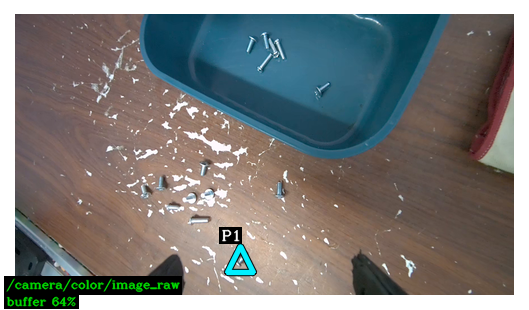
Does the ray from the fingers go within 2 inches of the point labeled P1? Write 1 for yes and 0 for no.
0
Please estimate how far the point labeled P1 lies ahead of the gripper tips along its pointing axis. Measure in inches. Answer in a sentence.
Moving straight along its axis, the tool tip reaches the level of the point labeled P1 after 3.1 inches.
